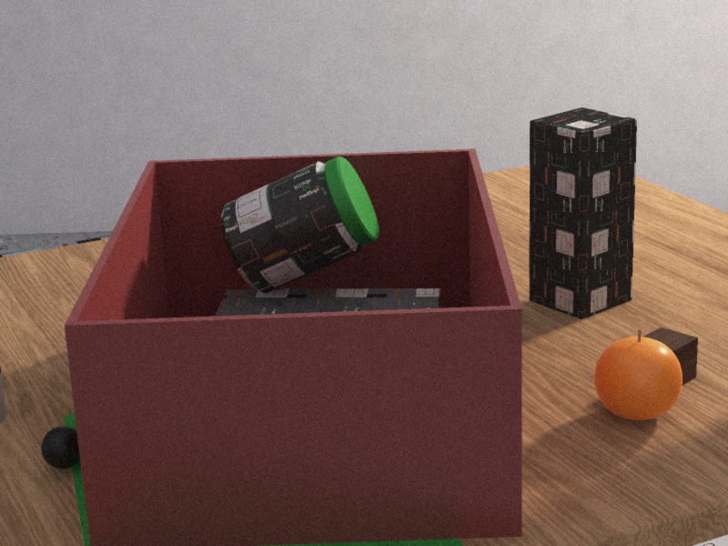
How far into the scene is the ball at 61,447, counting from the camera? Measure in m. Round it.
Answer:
Its depth is about 1.1m.
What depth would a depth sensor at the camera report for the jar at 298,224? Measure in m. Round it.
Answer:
Around 1.2m.
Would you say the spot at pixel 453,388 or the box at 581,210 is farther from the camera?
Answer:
the box at 581,210
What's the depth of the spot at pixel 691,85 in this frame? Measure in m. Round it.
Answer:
Estimated at 3.7m.
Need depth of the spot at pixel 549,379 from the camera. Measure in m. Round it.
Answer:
About 1.2m.
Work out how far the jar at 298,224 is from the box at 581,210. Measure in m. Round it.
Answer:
Approximately 0.3m.
